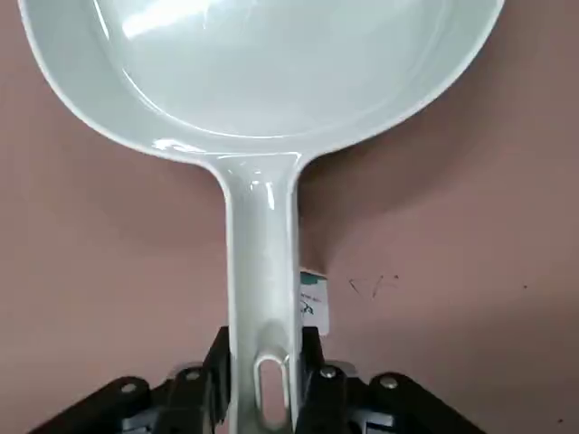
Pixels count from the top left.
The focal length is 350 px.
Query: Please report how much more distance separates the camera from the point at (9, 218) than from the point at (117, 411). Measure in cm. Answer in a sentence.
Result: The gap is 13.7 cm.
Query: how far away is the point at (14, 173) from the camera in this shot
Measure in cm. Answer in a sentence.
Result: The depth is 22.4 cm.
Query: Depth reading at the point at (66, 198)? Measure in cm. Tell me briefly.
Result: 22.5 cm, roughly.
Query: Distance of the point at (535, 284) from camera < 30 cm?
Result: Yes
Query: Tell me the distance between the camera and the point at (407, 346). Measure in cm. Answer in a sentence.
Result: The camera is 23.3 cm from the point at (407, 346).
